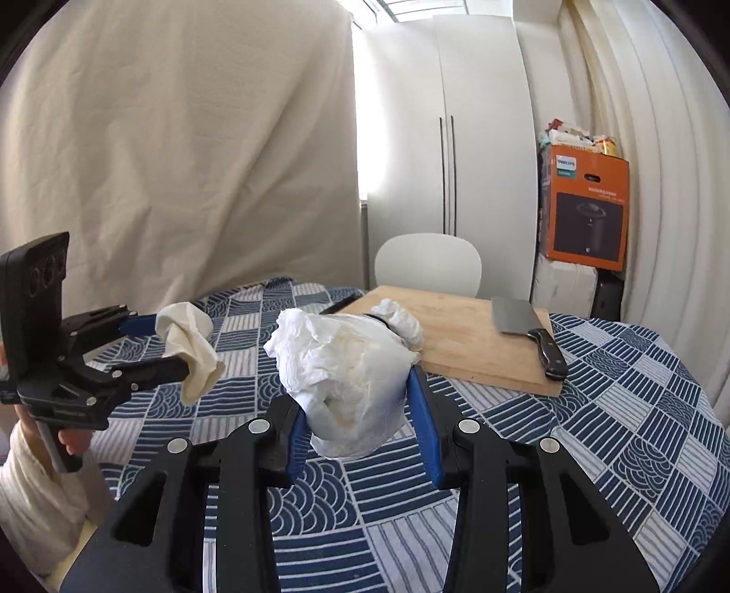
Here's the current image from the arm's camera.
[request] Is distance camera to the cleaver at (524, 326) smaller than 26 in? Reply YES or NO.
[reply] YES.
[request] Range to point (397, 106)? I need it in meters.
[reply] 1.258 m.
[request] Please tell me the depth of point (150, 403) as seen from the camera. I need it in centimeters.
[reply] 26.6 cm.
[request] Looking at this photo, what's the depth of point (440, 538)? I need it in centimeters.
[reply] 13.6 cm.
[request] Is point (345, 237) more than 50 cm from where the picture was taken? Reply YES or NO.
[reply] YES.
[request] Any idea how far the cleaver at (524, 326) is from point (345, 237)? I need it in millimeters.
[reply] 853 mm.
